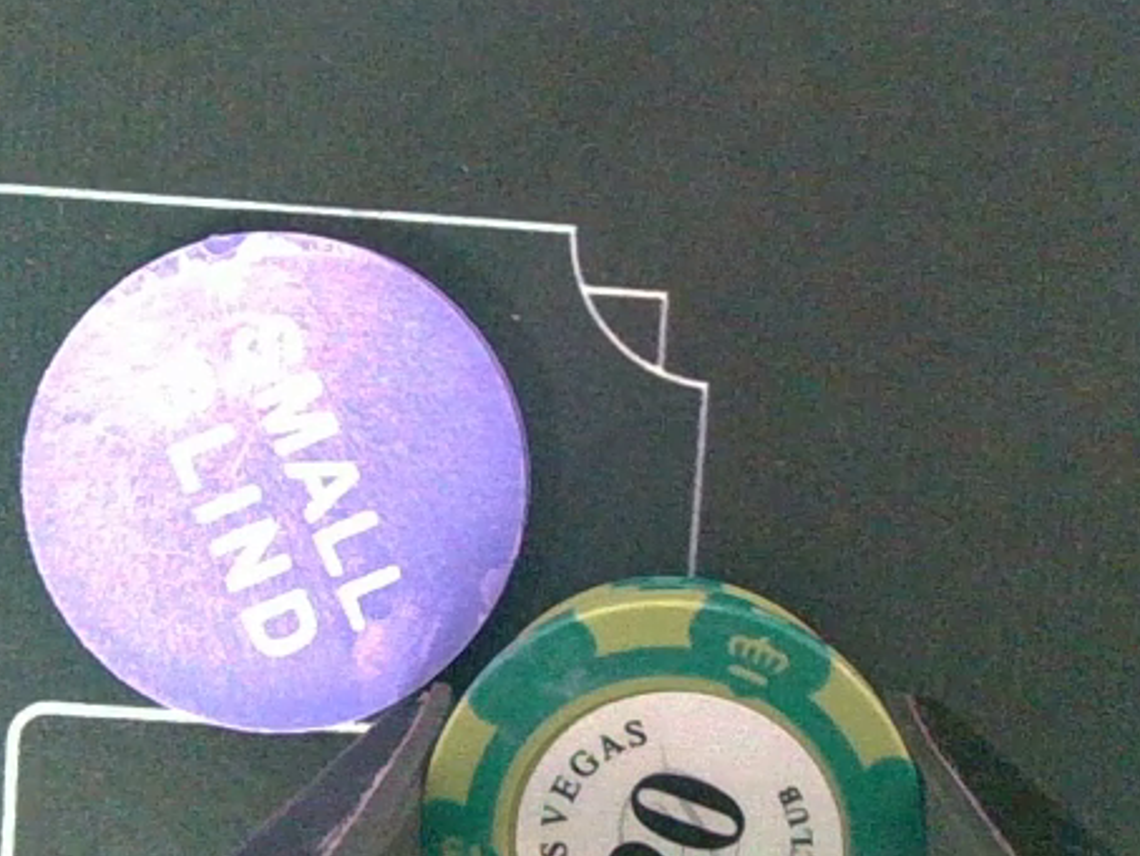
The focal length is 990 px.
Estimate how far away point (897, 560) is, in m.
0.10
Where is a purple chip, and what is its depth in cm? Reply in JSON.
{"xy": [278, 441], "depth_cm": 9.1}
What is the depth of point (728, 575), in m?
0.10
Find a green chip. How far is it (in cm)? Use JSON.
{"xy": [675, 794], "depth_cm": 7.8}
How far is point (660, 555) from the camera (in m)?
0.10
